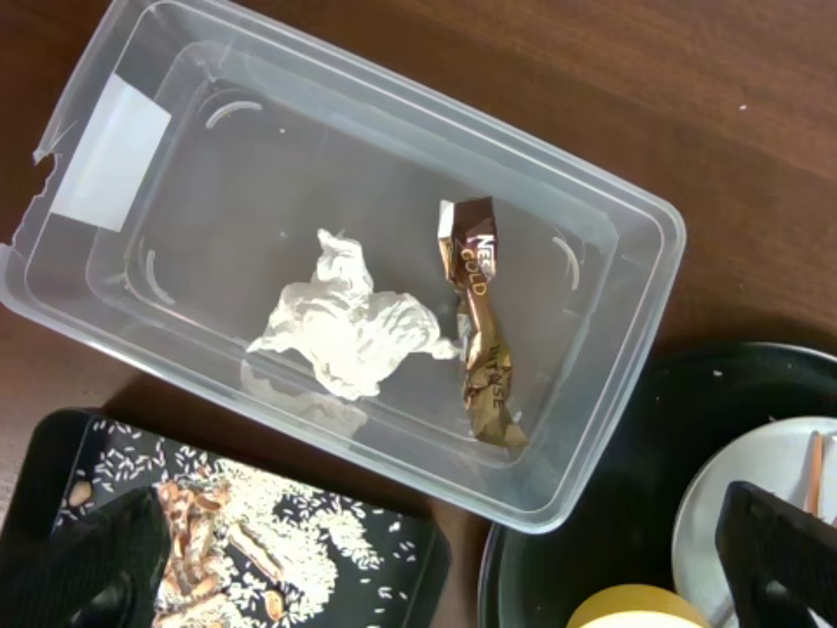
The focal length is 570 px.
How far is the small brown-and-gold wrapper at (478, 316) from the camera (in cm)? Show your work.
Actual size ≈ 15.2 cm
Endpoints: (462, 203), (498, 445)
Size in pixels = √((498 − 462)² + (445 − 203)²) = 245 px
Depth = focal length × actual size ÷ size in pixels = 570 × 15.2 ÷ 245 = 35.4 cm
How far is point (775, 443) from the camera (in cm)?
39.2
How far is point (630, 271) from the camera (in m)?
0.336
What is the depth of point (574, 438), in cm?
30.9
